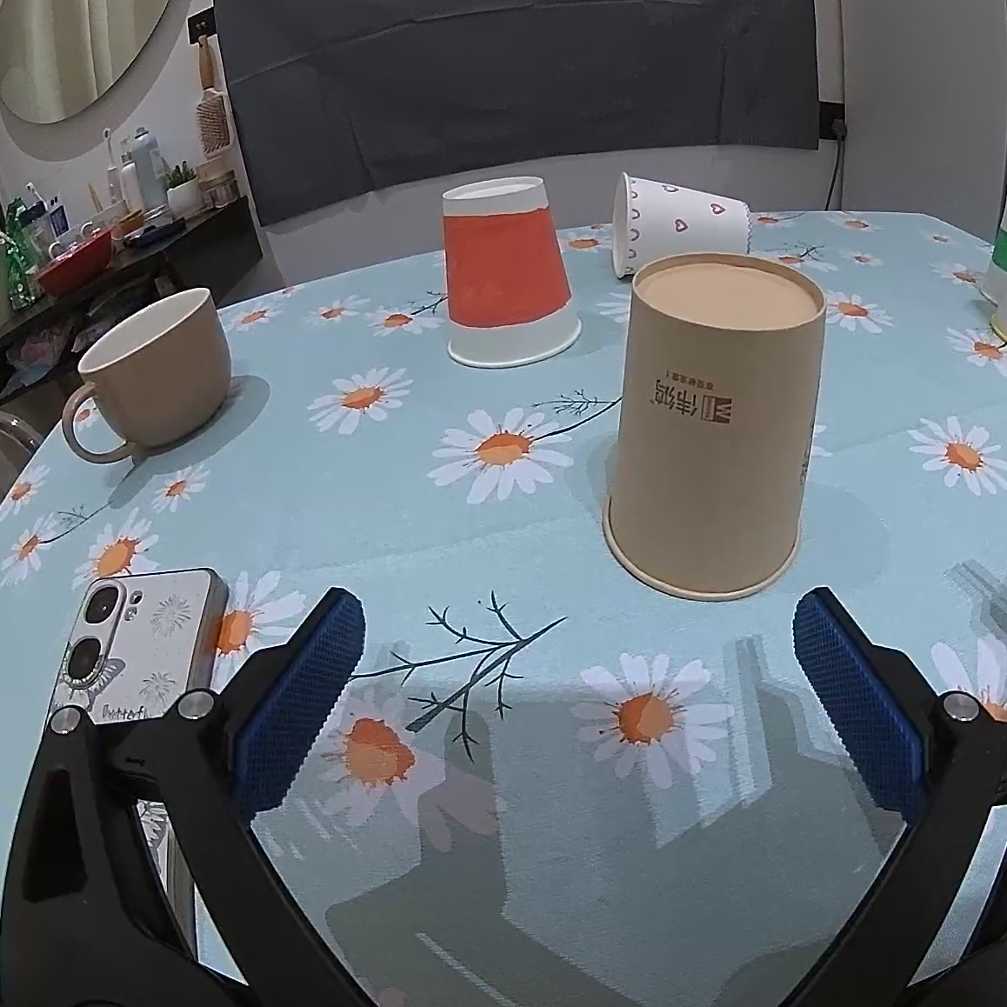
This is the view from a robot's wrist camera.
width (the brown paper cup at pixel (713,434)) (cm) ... 5.4
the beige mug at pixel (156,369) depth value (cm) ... 22.0
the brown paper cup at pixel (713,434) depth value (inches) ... 5.0
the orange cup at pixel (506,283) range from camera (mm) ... 260
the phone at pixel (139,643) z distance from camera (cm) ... 13.4
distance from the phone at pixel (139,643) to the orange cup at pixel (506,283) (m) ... 0.231
